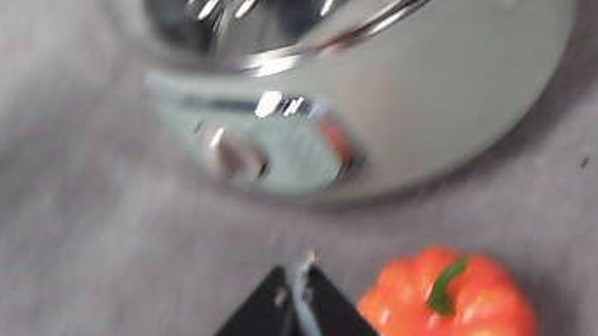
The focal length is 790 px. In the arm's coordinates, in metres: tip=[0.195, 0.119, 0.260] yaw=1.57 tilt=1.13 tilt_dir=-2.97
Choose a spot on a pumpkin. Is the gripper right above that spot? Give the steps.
Pumpkin: at (458, 326)
Where the gripper would land: below the image
Offset right in the image ≈ 0.001 m
Offset up in the image ≈ 0.092 m
Image right, in the arm's axes = (cos(yaw), sin(yaw)) = (cos(1.57), sin(1.57)) = (0.001, 1.000)
Image up, in the arm's axes = (-sin(yaw), cos(yaw)) = (-1.000, 0.001)
Move = offset right * image right + offset up * image up = 0.001 * (0.001, 1.000) + 0.092 * (-1.000, 0.001) = (-0.092, 0.001) m
Target = tip + move = (0.195, 0.119) + (-0.092, 0.001) = (0.103, 0.120) m
Length of the move = sqrt((-0.092)^2 + 0.001^2) = 0.092 m
Lined up (within 0.02 m)? 0.092 >= 0.02, so no
